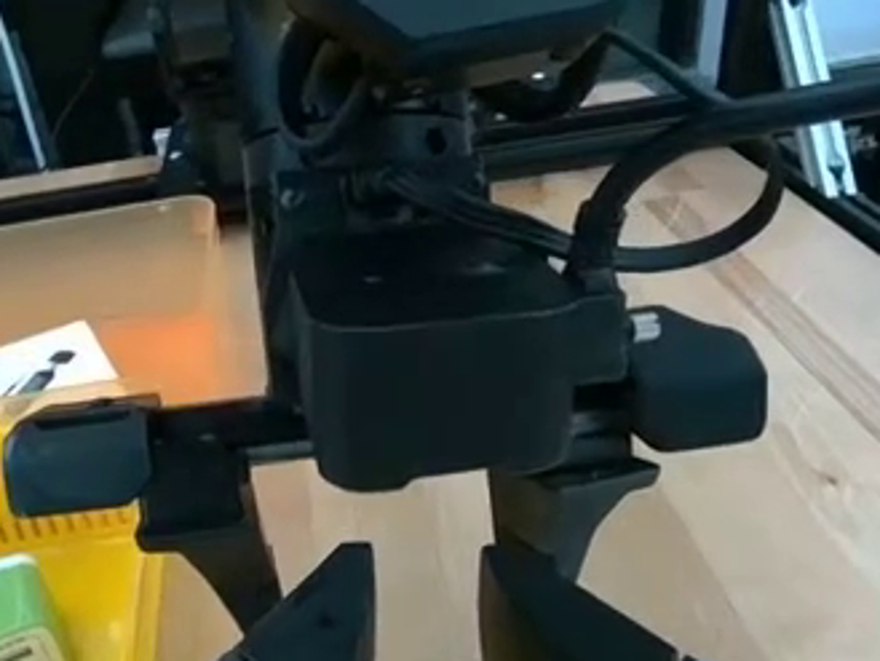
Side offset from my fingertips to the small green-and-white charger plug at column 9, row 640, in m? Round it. 0.12 m left
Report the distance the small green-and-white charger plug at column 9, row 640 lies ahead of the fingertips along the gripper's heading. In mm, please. 142 mm
